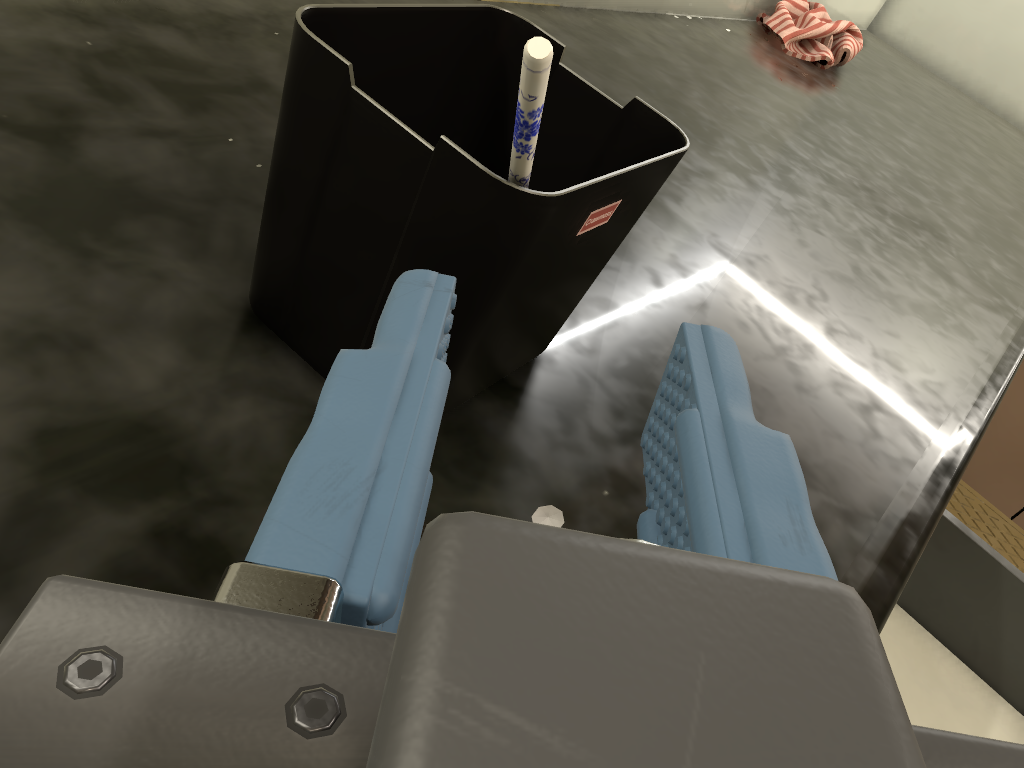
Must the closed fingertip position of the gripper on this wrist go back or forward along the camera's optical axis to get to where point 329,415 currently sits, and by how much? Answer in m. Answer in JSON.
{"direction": "back", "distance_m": 0.047}

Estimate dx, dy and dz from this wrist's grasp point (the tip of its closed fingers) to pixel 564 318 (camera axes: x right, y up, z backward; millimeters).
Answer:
(18, 28, -258)

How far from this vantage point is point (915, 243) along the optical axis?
85.8 centimetres

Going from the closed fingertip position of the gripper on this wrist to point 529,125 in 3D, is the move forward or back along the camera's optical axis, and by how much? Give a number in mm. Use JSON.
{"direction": "forward", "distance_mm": 70}

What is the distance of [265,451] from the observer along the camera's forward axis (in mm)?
318

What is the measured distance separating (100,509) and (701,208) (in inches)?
21.04

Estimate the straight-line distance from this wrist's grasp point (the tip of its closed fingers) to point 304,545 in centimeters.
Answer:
7.7

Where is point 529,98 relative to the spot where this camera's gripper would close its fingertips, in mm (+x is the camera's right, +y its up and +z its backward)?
(-4, 68, -54)

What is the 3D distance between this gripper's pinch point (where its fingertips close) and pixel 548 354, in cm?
28.5

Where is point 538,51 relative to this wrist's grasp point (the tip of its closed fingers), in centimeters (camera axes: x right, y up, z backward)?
(-0.2, 7.3, -3.6)

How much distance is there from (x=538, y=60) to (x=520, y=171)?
6.7 centimetres

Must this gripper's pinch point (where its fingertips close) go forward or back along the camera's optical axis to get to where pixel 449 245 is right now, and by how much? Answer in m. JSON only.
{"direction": "forward", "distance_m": 0.129}

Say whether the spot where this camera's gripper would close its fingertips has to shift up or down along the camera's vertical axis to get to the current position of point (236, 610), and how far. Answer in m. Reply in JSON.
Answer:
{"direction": "down", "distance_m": 0.024}

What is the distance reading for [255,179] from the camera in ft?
1.46

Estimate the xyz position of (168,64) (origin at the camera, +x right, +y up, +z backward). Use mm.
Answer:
(-204, 190, -494)

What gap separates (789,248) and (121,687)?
0.70 metres

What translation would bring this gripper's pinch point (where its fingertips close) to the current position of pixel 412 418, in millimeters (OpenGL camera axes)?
(-22, -9, 44)

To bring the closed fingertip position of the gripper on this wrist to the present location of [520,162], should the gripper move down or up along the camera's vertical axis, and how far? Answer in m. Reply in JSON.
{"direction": "up", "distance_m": 0.063}

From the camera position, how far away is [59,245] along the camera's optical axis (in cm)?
35.1

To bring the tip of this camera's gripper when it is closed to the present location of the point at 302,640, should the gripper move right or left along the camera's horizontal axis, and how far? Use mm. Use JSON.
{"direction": "left", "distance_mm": 26}
